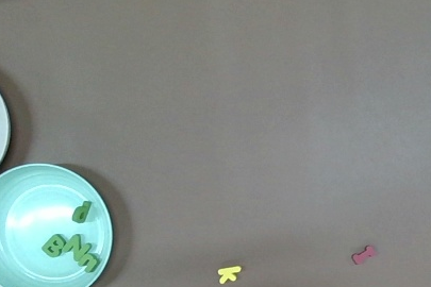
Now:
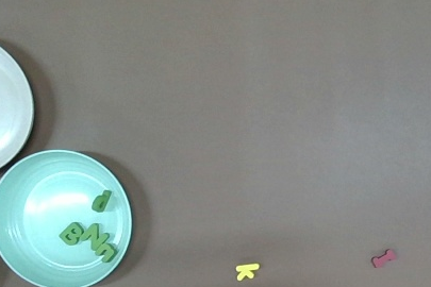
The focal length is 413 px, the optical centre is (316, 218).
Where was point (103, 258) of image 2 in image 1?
[86, 269]
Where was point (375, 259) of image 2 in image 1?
[355, 256]
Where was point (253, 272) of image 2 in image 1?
[235, 275]
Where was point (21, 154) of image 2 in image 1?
[0, 169]
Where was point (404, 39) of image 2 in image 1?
[373, 37]
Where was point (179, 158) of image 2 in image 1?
[156, 166]
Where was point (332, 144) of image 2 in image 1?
[307, 144]
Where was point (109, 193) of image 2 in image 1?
[88, 204]
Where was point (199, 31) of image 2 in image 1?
[169, 39]
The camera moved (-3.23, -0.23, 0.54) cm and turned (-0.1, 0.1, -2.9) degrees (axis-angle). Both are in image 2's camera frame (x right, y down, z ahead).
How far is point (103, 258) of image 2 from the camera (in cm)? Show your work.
Match in image 1: (86, 269)
Lens distortion: small
Without the rotation = (86, 269) rotated by (0.1, -0.1, 2.9) degrees = (83, 257)
Shift in x = 83 - 103 = -20 px
Pixels from centre = 83 - 316 = -233 px
Depth = (focal length * move right - pixels from centre * move ahead) / shift = (413 * (-3.23) - (-233) * 0.54) / (-20) = (-1333.99 - (-125.82)) / (-20) = -1208.17 / (-20) = 60.4 cm
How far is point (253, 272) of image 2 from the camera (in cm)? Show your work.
Match in image 1: (235, 275)
Lens distortion: small
Without the rotation = (235, 275) rotated by (0.1, -0.1, 2.9) degrees = (232, 270)
Shift in x = 232 - 253 = -21 px
Pixels from centre = 232 - 316 = -84 px
Depth = (focal length * move right - pixels from centre * move ahead) / shift = (413 * (-3.23) - (-84) * 0.54) / (-21) = (-1333.99 - (-45.36)) / (-21) = -1288.63 / (-21) = 61.4 cm
